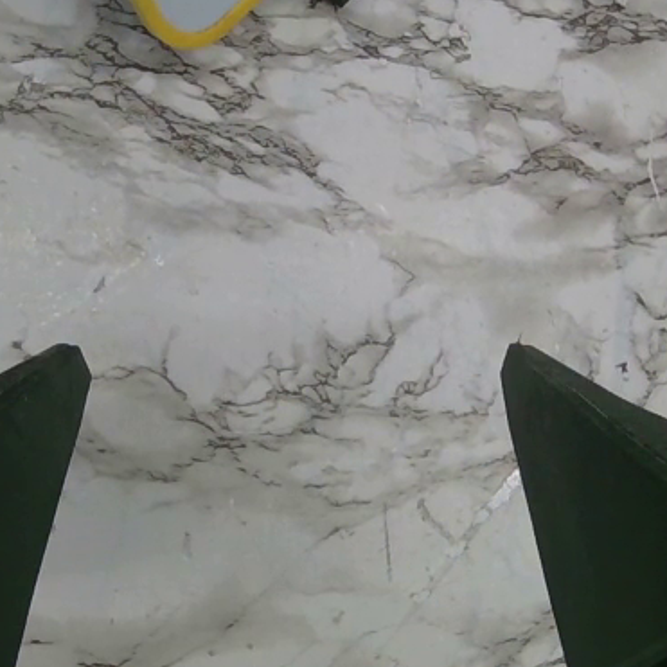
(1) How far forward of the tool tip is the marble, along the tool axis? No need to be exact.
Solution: 19cm
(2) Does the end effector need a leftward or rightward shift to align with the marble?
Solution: right
